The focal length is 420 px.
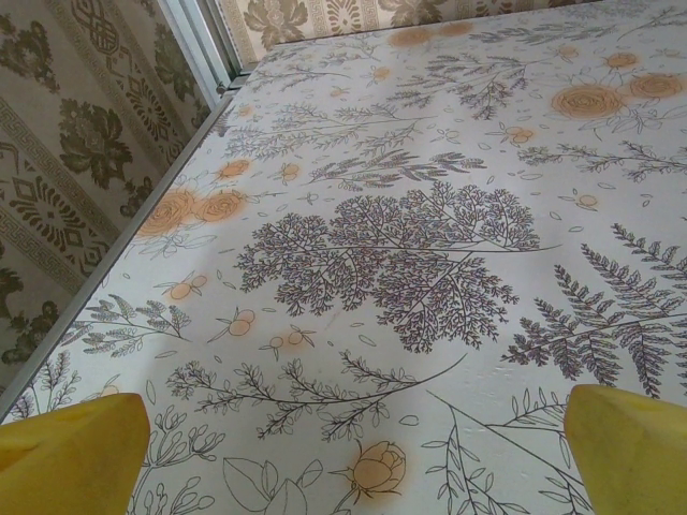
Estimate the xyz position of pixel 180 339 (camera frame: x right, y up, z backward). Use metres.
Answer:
(-0.082, -0.040, -0.204)

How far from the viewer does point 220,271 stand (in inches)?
9.07

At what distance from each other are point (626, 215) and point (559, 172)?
0.140 feet

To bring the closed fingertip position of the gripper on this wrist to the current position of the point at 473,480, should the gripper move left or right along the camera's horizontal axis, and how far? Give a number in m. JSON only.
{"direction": "right", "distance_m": 0.041}

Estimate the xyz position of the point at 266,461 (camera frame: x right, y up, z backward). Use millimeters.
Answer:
(-30, -77, -157)

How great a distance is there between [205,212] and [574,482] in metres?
0.236

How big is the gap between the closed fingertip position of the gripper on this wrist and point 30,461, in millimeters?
59

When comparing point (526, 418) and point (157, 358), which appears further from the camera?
point (157, 358)

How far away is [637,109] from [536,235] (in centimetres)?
12.1

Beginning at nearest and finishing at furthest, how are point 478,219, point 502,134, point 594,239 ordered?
point 594,239, point 478,219, point 502,134

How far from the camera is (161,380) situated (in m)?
0.191

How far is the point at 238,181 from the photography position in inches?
11.21

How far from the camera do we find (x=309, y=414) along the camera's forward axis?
0.166 m

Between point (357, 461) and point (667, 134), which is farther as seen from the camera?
point (667, 134)

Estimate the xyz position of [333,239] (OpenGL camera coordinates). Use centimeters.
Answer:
(-0.8, 1.0, -22.8)

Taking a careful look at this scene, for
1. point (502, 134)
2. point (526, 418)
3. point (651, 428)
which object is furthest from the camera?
point (502, 134)

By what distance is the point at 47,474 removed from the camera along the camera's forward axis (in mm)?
66

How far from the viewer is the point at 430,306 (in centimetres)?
18.7

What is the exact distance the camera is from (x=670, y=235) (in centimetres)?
18.5

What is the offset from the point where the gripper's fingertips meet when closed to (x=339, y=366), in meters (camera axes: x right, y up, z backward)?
(-0.005, -0.011, -0.083)

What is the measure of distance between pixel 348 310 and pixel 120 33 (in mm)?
335

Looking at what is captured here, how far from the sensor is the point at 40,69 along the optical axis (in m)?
0.292

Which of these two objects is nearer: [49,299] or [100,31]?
[49,299]

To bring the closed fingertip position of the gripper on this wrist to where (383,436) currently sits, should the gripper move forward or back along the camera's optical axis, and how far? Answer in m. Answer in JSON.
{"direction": "forward", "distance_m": 0.061}

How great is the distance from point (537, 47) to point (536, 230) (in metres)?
0.196

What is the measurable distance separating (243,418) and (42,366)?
0.123 metres

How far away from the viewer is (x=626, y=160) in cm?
22.1
